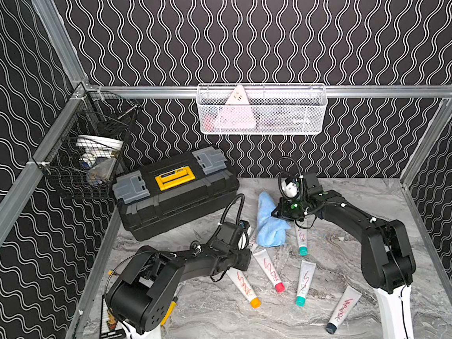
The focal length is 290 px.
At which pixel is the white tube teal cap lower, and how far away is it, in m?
(306, 271), 0.953 m
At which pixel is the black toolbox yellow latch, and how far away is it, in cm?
(176, 192), 96.3 cm
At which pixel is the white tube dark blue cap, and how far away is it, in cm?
(352, 295), 91.2 cm
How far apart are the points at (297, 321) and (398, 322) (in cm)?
31.1
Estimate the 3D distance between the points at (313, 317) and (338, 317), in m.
0.073
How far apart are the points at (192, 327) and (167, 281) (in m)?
0.418
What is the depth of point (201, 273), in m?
0.657
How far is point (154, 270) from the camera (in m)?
0.554
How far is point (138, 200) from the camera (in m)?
0.934
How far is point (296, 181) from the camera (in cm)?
86.1
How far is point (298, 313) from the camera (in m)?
0.881
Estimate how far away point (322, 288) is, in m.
0.931
